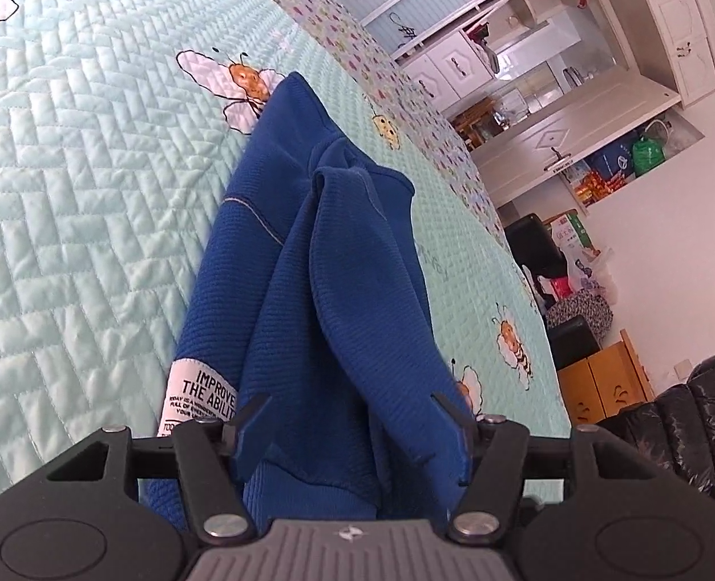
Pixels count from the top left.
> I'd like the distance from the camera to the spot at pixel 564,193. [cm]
About 253.7 centimetres.
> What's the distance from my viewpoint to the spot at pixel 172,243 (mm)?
About 216 millimetres.
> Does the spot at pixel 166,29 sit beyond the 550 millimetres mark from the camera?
No.
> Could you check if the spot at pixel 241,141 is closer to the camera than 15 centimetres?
No.
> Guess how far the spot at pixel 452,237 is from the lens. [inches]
About 27.9 inches.
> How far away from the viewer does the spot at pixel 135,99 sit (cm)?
About 24.0 centimetres.
